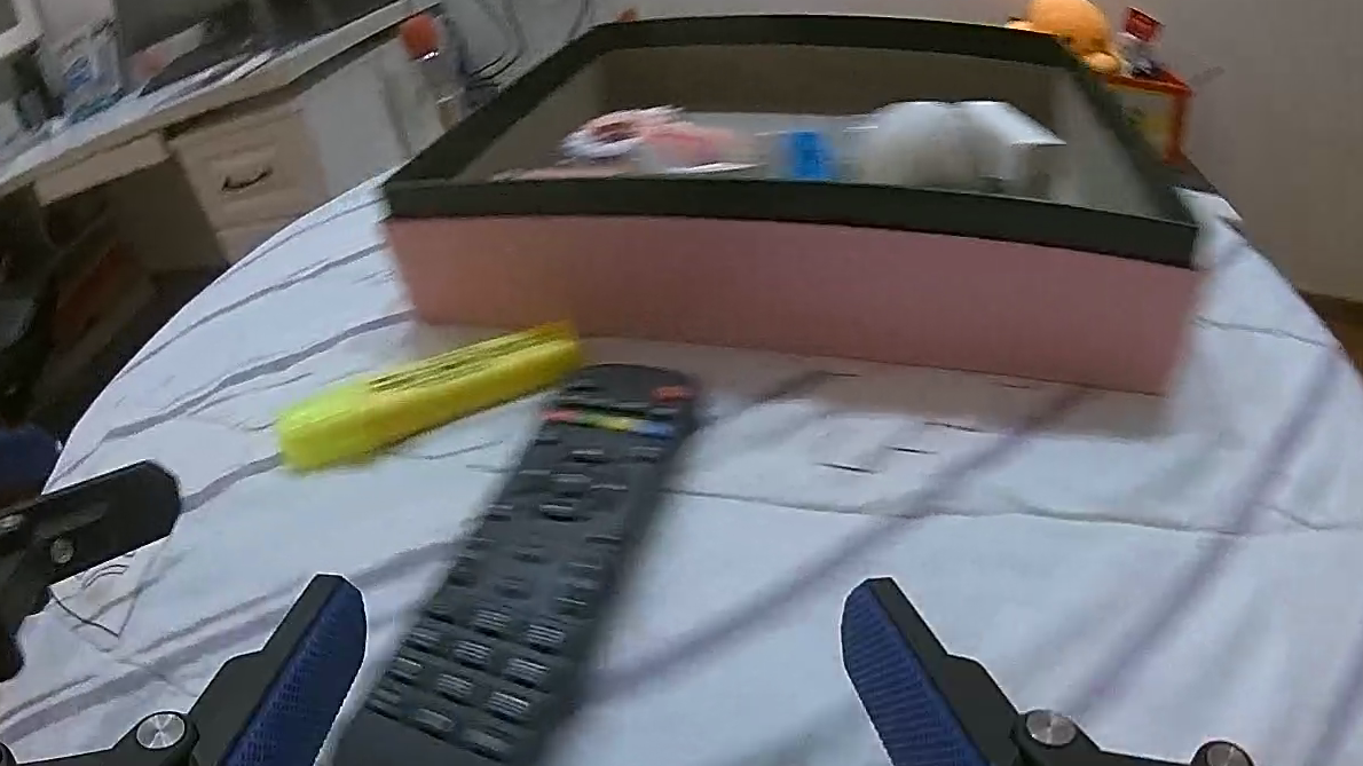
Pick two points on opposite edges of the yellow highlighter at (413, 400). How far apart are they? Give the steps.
Actual size ~ 10.2 cm
Edges: (280, 443), (578, 349)
Size in pixels = sqrt((578 - 280)**2 + (443 - 349)**2) = 312 px
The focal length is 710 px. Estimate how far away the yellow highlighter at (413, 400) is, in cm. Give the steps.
Distance = focal length * actual size / size in pixels = 710 * 10.2 / 312 = 23.2 cm
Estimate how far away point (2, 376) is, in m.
1.287
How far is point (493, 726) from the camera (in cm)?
12.7
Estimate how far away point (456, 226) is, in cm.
23.9
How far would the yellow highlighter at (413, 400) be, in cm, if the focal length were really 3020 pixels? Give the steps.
Distance = focal length * actual size / size in pixels = 3020 * 10.2 / 312 = 98.7 cm
